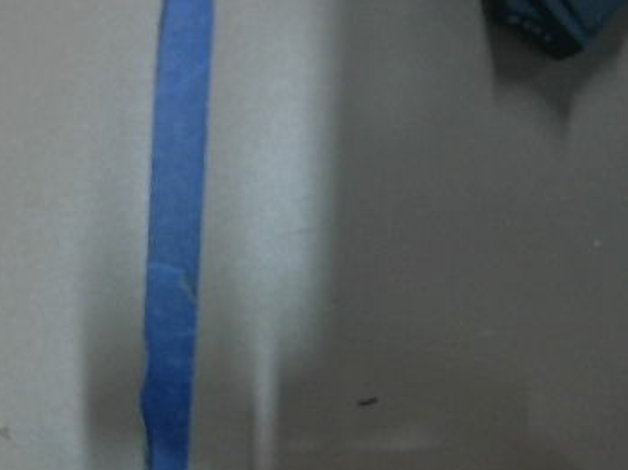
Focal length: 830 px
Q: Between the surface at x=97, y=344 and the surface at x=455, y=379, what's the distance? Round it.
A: 7 cm.
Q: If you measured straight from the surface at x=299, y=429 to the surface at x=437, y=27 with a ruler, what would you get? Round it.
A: 8 cm.
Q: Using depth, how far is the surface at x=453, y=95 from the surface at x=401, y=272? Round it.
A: 3 cm.
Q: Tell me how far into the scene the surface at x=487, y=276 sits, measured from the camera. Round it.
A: 16 cm.
